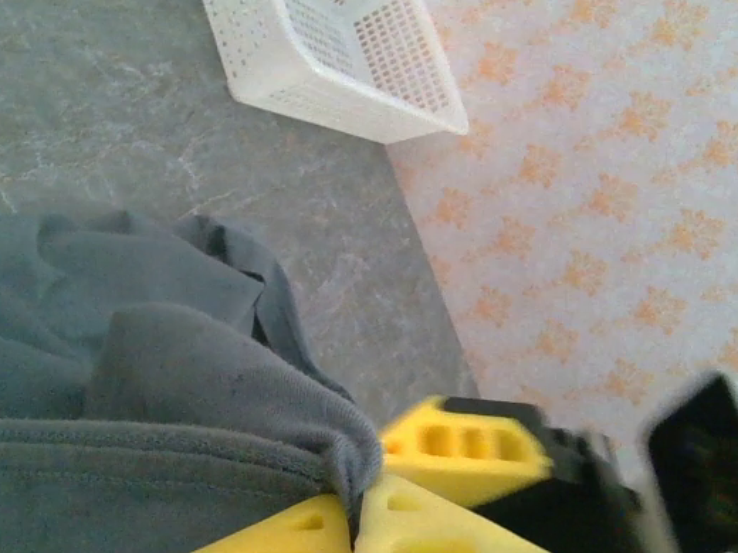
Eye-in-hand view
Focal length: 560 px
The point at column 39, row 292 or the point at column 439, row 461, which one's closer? point at column 439, row 461
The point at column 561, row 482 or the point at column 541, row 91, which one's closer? point at column 561, row 482
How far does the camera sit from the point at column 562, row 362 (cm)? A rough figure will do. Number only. 71
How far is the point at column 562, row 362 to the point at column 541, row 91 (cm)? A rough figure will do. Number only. 34
